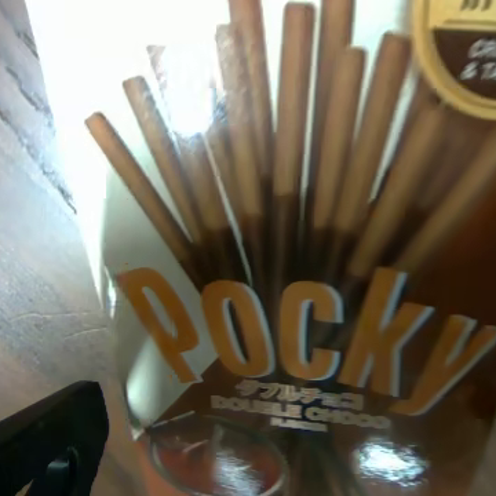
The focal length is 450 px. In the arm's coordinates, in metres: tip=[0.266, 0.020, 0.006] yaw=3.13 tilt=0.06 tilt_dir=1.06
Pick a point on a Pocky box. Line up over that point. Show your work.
Pocky box: at (305, 276)
Spot straight below the gripper: (303, 407)
Gap right in the image: about 0.000 m
Gap up in the image: about 0.038 m
Image right, in the arm's axes = (cos(yaw), sin(yaw)) = (cos(3.13), sin(3.13)) = (-1.000, 0.012)
Image up, in the arm's axes = (-sin(yaw), cos(yaw)) = (-0.012, -1.000)
Move = gap right * image right + gap up * image up = 0.000 * (-1.000, 0.012) + 0.038 * (-0.012, -1.000) = (0.000, -0.038) m
Target = tip + move = (0.266, 0.020) + (0.000, -0.038) = (0.266, -0.018) m
Distance to move = sqrt(0.000^2 + (-0.038)^2) = 0.038 m
Lined up to begin with (within 0.02 m)? 0.038 >= 0.02, so no
